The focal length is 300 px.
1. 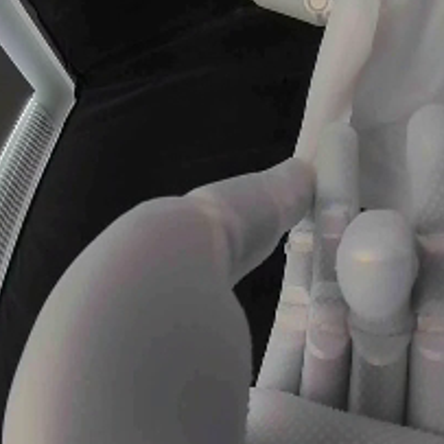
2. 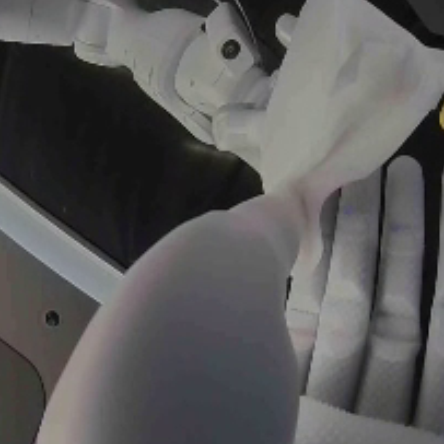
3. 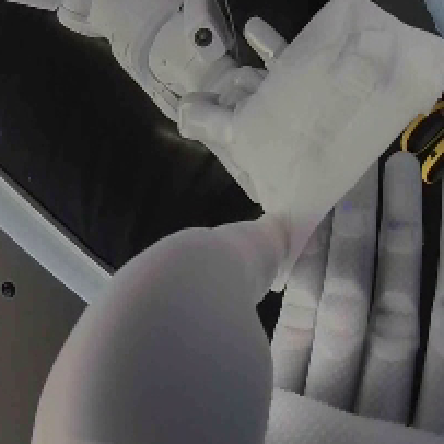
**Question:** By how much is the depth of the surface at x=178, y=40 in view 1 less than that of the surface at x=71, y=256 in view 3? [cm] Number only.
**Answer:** 22.7

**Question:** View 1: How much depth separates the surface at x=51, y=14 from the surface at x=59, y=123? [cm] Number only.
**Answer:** 22.4

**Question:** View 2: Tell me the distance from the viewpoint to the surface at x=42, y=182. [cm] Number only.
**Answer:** 137.5

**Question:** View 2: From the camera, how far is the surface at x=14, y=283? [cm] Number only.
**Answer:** 120.4

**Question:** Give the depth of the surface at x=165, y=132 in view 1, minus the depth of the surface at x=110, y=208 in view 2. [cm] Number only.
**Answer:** -31.2

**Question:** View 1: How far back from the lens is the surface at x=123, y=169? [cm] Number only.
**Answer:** 110.1

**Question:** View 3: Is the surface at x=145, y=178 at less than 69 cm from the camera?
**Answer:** No.

